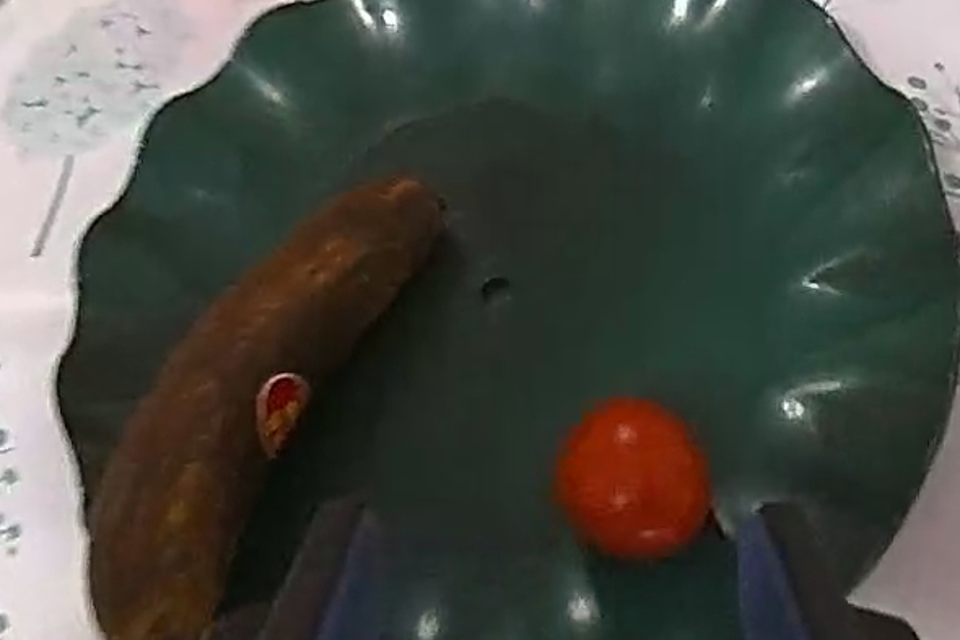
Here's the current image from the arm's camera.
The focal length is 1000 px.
For the cherry tomato at pixel (632, 473), the width is 1.3 inches.
The 3D distance between the brown banana at pixel (233, 385) and the cherry tomato at pixel (632, 473) comes to 3.8 inches.
